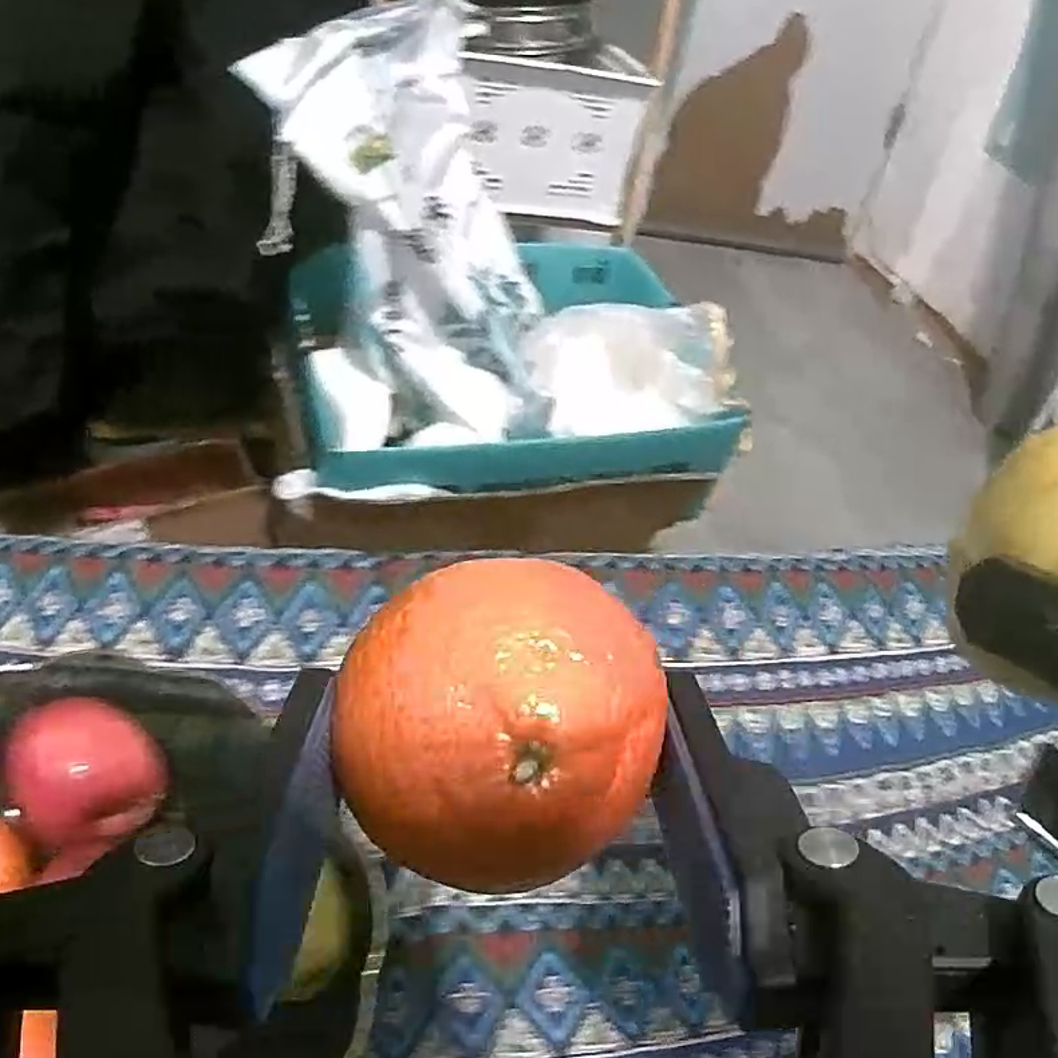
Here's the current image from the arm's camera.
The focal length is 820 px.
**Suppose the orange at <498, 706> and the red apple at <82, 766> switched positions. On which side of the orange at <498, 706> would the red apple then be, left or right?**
right

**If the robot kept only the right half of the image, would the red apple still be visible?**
no

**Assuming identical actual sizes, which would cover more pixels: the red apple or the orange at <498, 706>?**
the orange

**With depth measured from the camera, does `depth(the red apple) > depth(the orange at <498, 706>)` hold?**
yes

